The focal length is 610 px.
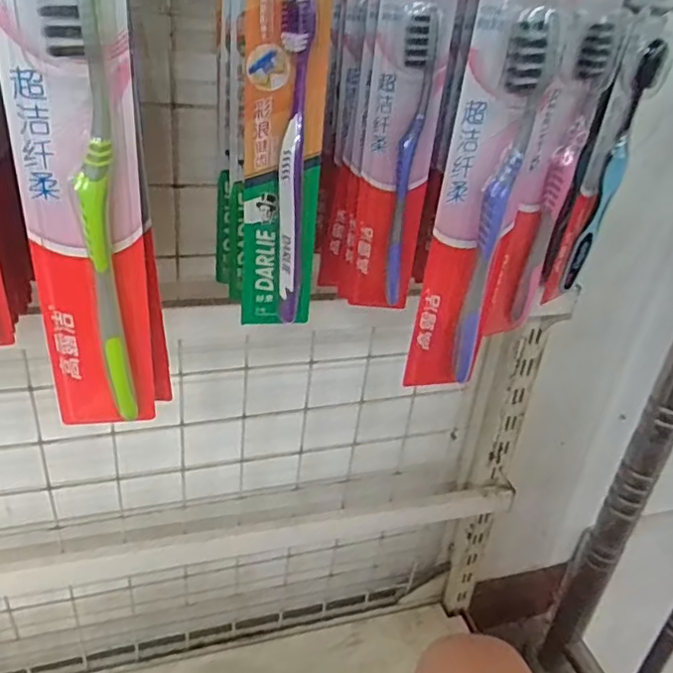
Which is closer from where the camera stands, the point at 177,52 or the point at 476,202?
the point at 476,202

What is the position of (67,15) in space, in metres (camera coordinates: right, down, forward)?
(-0.083, -0.099, 0.185)

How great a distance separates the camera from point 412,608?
88.7 centimetres

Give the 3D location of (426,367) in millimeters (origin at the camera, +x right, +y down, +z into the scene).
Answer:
(50, 17, 336)

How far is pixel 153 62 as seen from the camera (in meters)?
0.483

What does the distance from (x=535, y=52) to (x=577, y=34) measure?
8.4 centimetres

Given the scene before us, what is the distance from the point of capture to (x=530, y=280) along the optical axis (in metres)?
0.374

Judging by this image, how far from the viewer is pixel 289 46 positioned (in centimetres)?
28.8

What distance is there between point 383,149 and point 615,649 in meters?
0.949

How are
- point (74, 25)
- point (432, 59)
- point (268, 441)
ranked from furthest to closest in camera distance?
point (268, 441) → point (432, 59) → point (74, 25)

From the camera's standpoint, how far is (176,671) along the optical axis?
777mm

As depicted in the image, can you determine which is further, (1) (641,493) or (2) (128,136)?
(1) (641,493)

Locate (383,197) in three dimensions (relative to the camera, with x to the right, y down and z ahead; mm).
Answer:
(30, -89, 385)

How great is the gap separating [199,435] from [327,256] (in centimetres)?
34.9

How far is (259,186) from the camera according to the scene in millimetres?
339

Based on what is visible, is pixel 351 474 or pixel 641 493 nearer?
pixel 351 474

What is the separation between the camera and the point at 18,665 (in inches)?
29.14

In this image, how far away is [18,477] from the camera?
0.669 metres

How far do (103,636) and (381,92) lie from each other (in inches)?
29.41

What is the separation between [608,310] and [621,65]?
49.0 cm

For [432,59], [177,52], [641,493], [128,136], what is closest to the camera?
[128,136]

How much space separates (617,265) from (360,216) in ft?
1.647

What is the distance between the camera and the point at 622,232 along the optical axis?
0.753 metres
